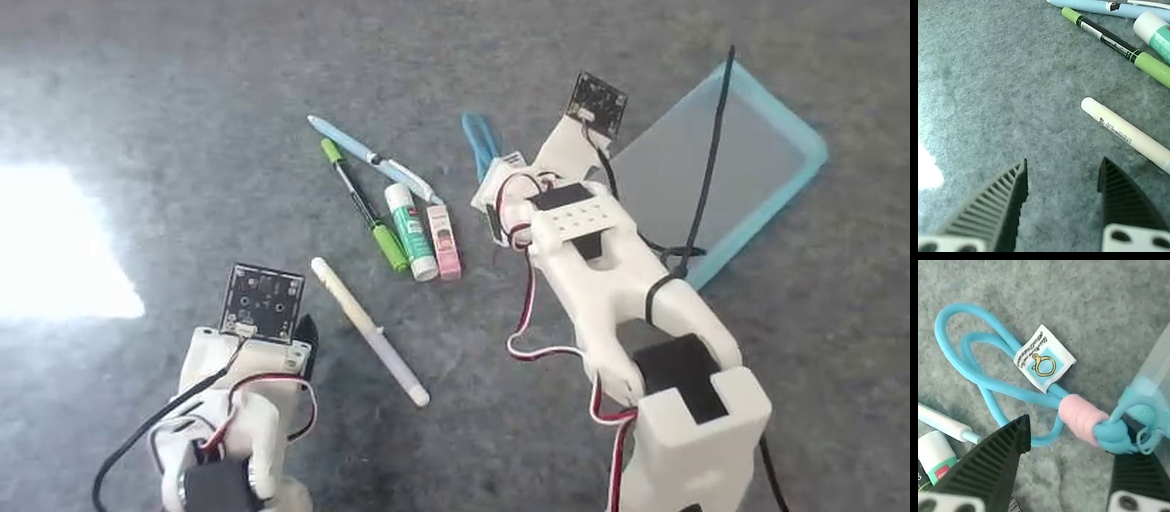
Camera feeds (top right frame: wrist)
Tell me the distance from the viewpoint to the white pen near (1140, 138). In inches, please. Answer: approx. 5.8 inches
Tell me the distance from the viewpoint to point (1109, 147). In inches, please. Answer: approx. 6.2 inches
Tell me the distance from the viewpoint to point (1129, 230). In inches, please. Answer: approx. 3.1 inches
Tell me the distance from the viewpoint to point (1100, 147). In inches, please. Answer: approx. 6.3 inches
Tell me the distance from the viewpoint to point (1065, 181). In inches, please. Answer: approx. 6.3 inches
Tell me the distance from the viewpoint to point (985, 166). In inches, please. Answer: approx. 7.4 inches
